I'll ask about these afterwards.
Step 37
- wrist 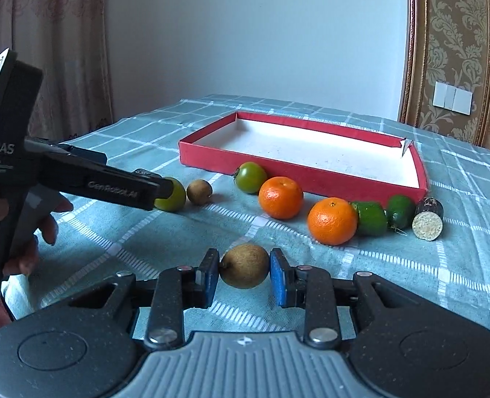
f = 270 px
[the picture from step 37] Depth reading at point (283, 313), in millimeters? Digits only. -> 167
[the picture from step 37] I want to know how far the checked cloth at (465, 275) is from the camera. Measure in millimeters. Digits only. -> 182
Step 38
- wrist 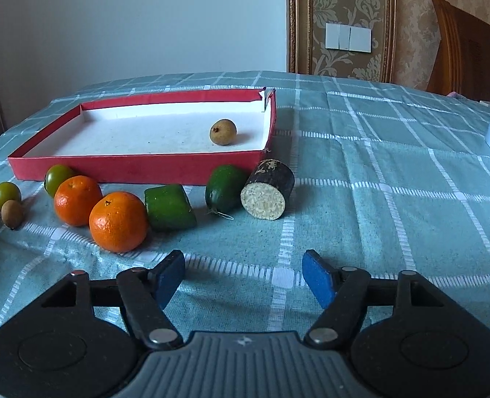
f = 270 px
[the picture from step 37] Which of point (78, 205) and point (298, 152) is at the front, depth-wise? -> point (78, 205)
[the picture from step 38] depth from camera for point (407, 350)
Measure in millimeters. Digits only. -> 46
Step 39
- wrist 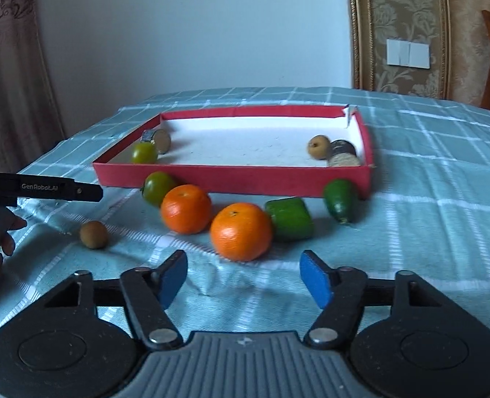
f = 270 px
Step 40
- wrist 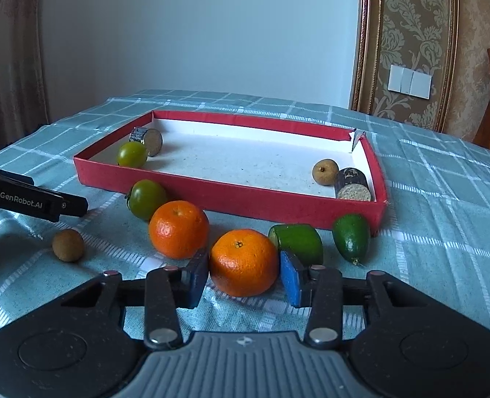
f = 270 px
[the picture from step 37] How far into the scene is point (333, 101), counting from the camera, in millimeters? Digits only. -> 936
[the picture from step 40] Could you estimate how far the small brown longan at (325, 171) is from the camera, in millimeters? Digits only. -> 279
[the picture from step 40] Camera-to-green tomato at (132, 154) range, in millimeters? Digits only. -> 283
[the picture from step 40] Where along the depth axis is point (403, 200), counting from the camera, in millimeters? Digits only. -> 275
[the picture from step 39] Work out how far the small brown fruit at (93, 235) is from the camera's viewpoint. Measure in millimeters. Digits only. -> 214
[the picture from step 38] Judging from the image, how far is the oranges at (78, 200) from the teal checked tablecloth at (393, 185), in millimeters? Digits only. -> 279
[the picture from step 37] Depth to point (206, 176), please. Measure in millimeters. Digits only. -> 346
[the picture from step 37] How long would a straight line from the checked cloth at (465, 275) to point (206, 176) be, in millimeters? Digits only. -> 316
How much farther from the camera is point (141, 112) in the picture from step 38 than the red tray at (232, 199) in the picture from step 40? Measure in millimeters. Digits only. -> 161
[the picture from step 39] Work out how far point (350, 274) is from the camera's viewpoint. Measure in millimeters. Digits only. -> 89
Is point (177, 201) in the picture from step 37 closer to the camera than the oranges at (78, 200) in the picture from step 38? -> Nope
